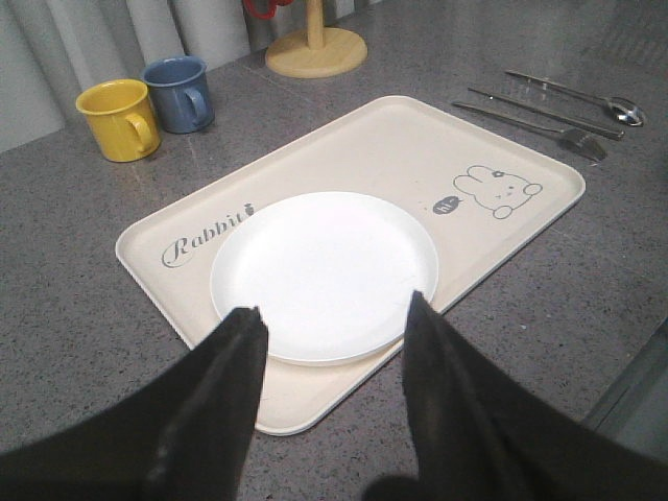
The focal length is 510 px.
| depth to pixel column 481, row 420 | 3 inches. |
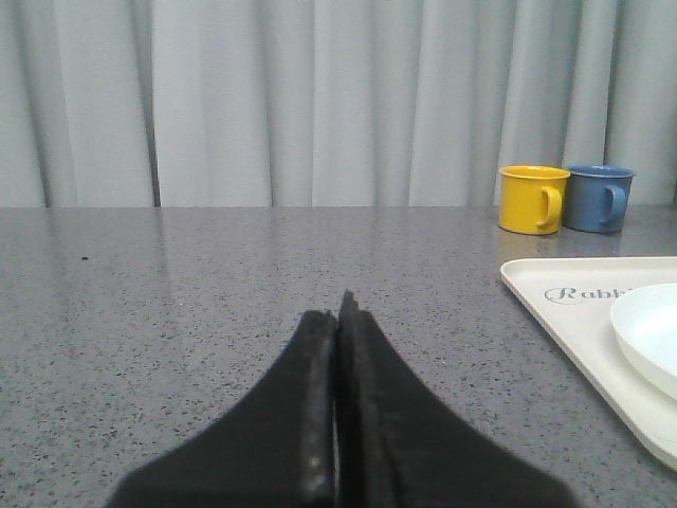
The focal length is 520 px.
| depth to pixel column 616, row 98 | 28 inches. |
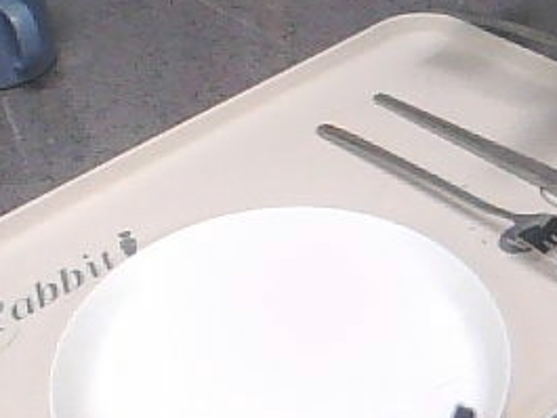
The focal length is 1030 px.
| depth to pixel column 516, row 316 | 17 inches. |
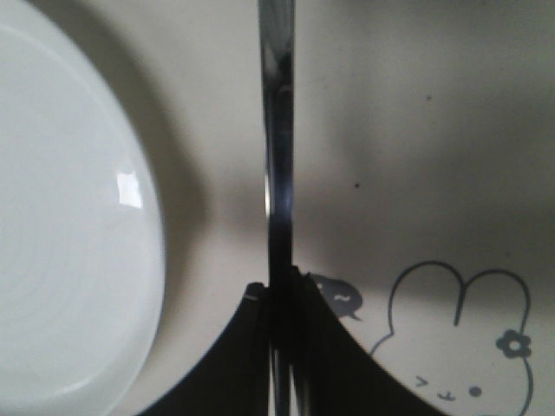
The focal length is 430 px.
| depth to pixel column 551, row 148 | 6 inches. |
